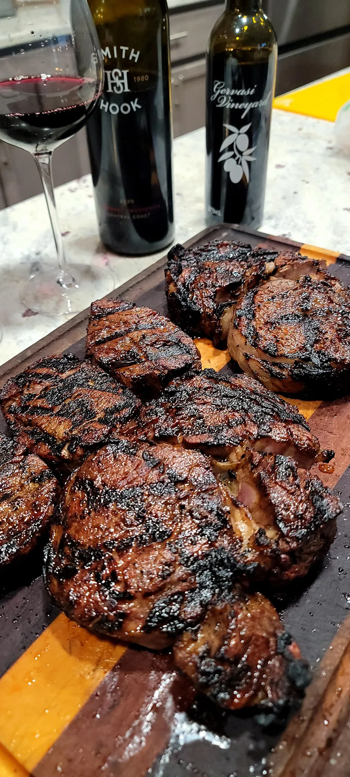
The distance between the lens and the steak with grill marks at pixel (x=168, y=573) is 33.4 centimeters.
The z-distance from the camera to the wine glass base at pixel (x=67, y=296) is 56.1 centimeters.
Checking the spot at (x=306, y=373) against the wine glass stem at pixel (x=53, y=214), the one with less depth is the spot at (x=306, y=373).
The distance between the camera and the spot at (x=254, y=311) comes out to 46.5 centimeters.
From the viewpoint of this photo, the spot at (x=149, y=59) is 50.0 centimeters away.
